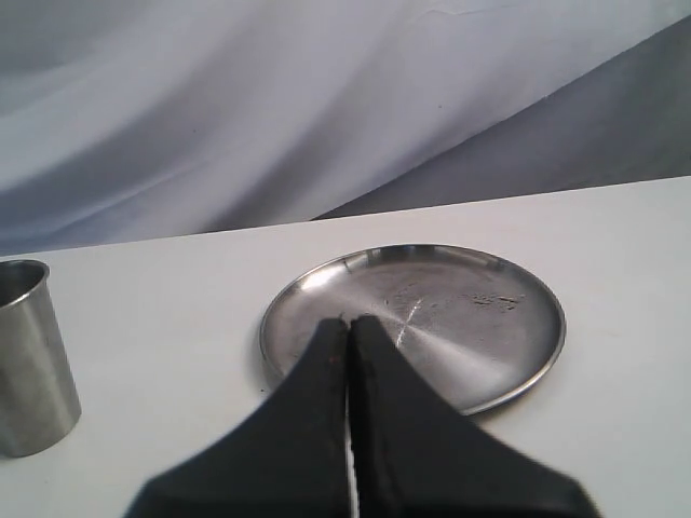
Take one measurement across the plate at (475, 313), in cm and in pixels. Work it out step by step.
True size ≈ 23.9 cm
Opposite edges: (269, 305), (563, 344)
Size in pixels = sqrt((563 - 269)^2 + (344 - 305)^2) = 297 px
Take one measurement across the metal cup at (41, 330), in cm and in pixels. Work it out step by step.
True size ≈ 13.1 cm
Opposite edges: (41, 262), (41, 451)
Size in pixels = 451 - 262 = 189 px
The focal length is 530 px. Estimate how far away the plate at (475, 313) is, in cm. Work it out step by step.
Depth = focal length * true size / size in pixels = 530 * 23.9 / 297 = 42.6 cm
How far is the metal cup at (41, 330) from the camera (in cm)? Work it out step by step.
Depth = focal length * true size / size in pixels = 530 * 13.1 / 189 = 36.7 cm
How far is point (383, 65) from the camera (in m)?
0.843
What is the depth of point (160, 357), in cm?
45.7
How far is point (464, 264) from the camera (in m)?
0.500
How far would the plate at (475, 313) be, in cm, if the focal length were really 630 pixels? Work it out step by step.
Depth = focal length * true size / size in pixels = 630 * 23.9 / 297 = 50.7 cm
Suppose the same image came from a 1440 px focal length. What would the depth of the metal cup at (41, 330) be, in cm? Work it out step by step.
Depth = focal length * true size / size in pixels = 1440 * 13.1 / 189 = 99.8 cm
